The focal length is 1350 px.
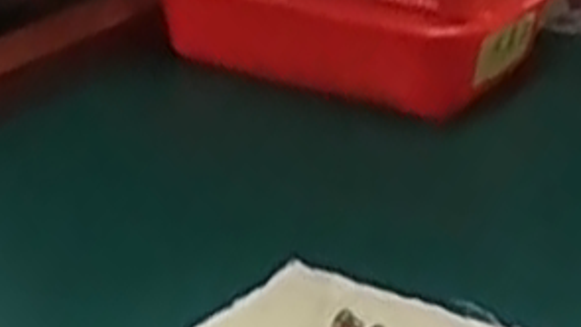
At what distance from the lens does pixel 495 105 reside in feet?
2.37

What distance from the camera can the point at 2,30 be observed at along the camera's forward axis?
770 mm

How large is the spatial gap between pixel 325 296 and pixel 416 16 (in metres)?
0.37

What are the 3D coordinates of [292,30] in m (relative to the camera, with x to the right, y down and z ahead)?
(0.001, -0.070, 0.714)

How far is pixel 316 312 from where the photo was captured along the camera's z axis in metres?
0.53

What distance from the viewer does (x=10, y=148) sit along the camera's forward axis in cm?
79.6

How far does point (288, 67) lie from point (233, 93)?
0.208 ft

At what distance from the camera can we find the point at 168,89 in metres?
0.80

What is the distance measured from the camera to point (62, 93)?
773mm

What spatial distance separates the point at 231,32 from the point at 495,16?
18.6cm

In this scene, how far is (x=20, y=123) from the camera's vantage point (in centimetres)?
78.5

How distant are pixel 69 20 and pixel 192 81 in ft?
0.27

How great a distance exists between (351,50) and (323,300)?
19.9 cm

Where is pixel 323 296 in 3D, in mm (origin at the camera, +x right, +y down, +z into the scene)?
(13, 53, 540)

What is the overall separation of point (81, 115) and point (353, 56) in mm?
176

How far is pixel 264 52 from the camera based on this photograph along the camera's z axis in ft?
2.43

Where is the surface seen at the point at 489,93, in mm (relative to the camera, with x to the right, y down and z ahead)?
(106, -37, 723)

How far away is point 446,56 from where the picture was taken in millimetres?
693
